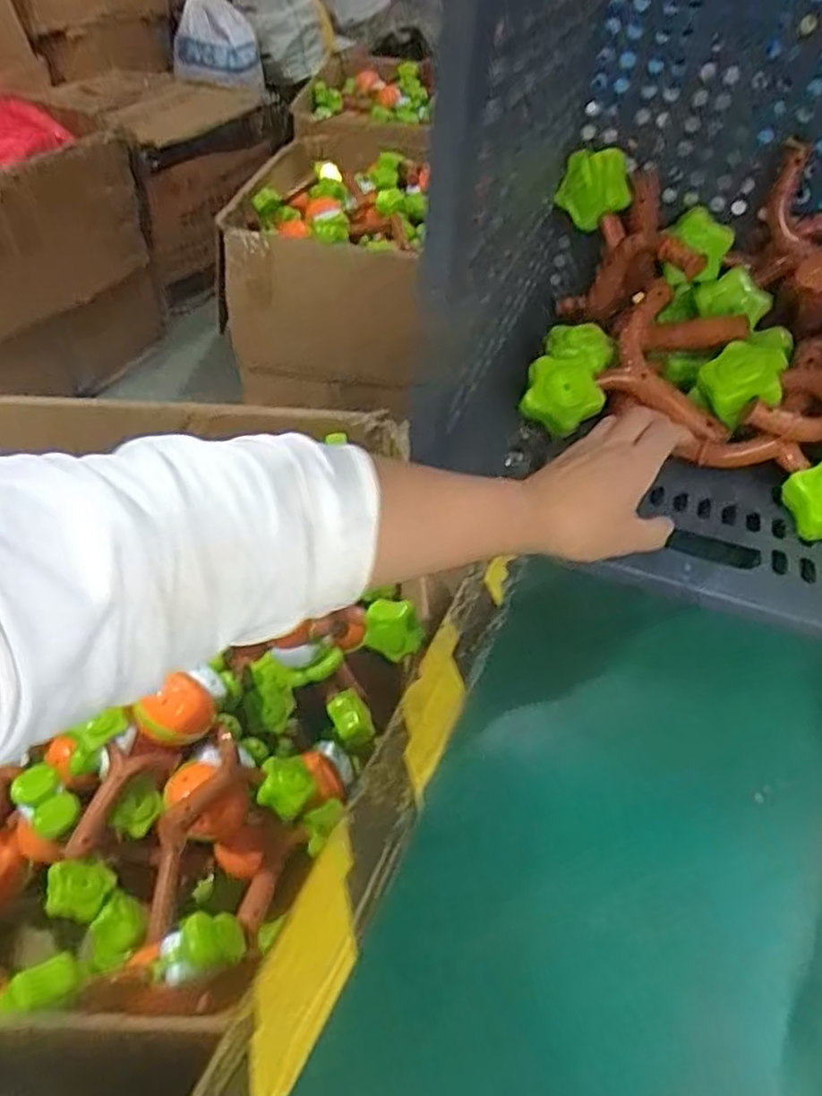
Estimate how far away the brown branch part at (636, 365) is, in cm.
60.3
